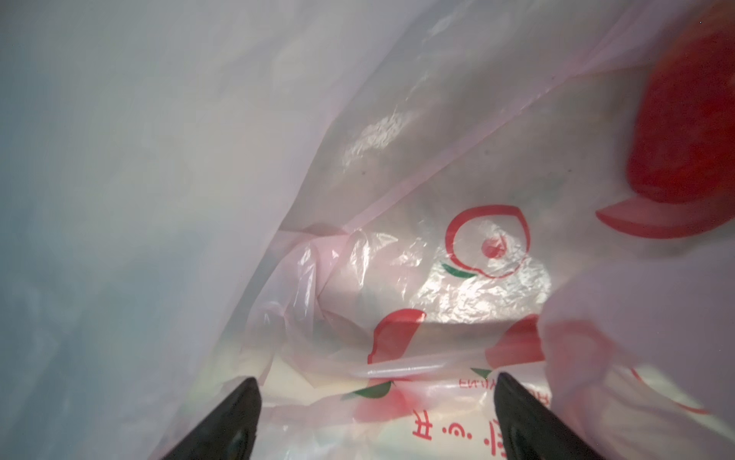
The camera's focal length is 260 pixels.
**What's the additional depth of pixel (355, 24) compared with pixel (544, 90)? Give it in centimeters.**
4.1 cm more distance.

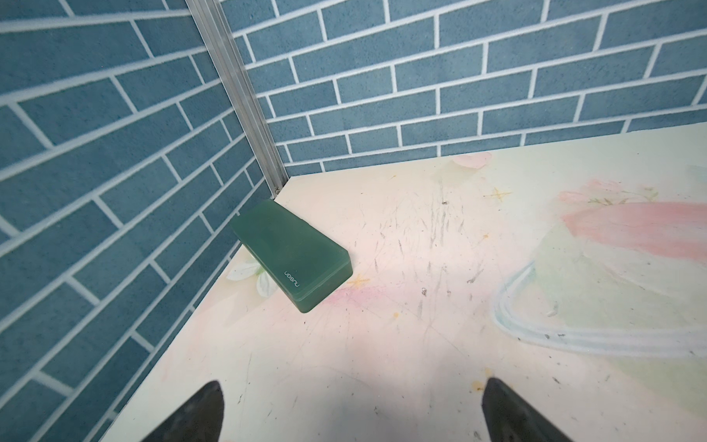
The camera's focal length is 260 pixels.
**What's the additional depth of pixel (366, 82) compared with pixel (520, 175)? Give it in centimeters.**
8.1 cm more distance.

